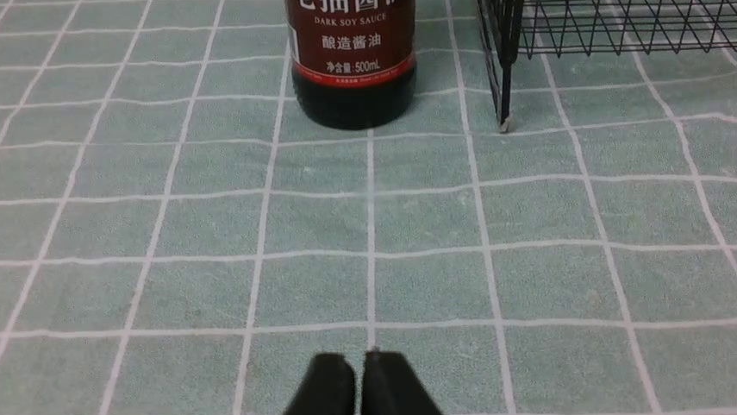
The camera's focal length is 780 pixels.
Compute the depth of point 334,369 in camera coordinates.
A. 7.9 inches
B. 4.2 inches
C. 14.7 inches
B
Distance of point 425,225 relative to point 641,345?
A. 4.1 inches
B. 8.1 inches
A
I'm checking: point 641,345 further than 6.6 inches from the camera?
A. Yes
B. No
A
How far into the scene is point 237,34, counting from the camera?
A. 19.4 inches
B. 5.0 inches
C. 38.1 inches
D. 9.8 inches
A
